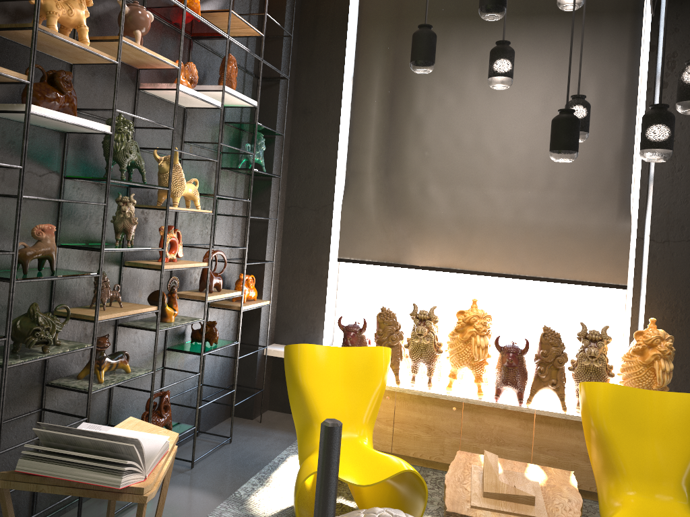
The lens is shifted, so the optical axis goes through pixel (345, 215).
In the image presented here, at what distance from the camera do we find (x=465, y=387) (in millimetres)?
4188

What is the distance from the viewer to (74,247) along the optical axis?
2869mm

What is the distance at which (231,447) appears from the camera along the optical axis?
4.15m

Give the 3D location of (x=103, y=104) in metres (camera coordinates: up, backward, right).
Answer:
(0.58, -3.14, -1.27)

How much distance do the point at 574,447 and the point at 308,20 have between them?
3.81 m

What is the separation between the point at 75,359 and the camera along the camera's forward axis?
3074 mm

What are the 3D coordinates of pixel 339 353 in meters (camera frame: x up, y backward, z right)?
(-0.83, -3.56, -0.03)

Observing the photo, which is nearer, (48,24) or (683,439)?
(48,24)

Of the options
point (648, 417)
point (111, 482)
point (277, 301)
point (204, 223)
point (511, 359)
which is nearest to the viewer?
point (111, 482)

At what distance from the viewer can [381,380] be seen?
3.51 meters

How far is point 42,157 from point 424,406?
9.16ft

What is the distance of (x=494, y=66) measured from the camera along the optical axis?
2.95m

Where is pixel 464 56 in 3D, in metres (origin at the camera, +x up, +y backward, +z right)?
(1.24, -4.65, 0.93)

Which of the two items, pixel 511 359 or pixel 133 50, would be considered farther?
pixel 511 359

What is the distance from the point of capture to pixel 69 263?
9.80 feet

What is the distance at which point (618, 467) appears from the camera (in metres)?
2.96

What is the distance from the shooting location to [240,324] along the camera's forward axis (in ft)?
13.8

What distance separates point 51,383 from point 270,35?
10.2ft

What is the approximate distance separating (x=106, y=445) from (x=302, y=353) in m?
1.40

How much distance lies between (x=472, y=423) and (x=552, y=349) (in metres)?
0.73

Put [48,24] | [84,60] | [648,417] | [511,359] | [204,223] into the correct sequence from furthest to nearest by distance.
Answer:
[204,223] > [511,359] > [648,417] > [84,60] > [48,24]

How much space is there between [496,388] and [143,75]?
294cm

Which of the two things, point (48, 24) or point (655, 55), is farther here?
point (655, 55)
